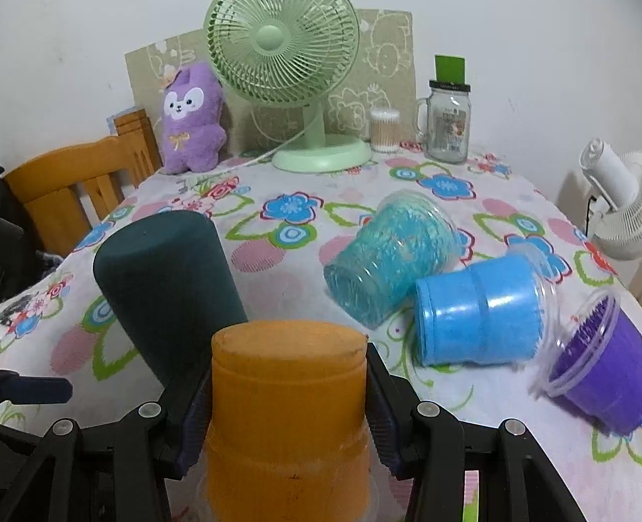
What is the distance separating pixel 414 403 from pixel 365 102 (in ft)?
1.951

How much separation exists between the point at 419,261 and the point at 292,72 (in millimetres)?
302

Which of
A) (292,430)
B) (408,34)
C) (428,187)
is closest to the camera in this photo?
(292,430)

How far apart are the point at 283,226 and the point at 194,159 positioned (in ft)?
0.986

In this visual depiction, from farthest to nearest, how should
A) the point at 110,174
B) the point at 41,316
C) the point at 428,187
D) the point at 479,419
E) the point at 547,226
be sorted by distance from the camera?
1. the point at 110,174
2. the point at 428,187
3. the point at 547,226
4. the point at 41,316
5. the point at 479,419

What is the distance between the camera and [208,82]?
469 millimetres

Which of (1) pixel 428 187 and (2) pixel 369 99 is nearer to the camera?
(1) pixel 428 187

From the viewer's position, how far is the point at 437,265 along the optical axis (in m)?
0.200

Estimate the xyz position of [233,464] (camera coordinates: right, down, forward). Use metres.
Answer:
(-0.026, 0.065, 0.079)

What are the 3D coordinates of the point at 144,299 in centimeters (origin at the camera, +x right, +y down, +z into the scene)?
(-7.1, 1.5, 10.9)

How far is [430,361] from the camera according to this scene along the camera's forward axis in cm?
16.5

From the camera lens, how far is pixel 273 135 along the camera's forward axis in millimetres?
591

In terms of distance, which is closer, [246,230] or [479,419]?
[479,419]

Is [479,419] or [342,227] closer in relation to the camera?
[479,419]

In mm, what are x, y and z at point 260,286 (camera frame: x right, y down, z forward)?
(-51, 21, 254)

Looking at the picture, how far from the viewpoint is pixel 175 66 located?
1.600 ft

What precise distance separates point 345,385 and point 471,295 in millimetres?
99

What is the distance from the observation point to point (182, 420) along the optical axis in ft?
0.217

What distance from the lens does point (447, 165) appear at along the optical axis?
1.546 ft

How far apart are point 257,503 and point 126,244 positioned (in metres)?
0.115

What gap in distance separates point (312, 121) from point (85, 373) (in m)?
0.463

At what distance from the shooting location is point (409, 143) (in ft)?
1.904

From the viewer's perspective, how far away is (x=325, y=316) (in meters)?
0.222
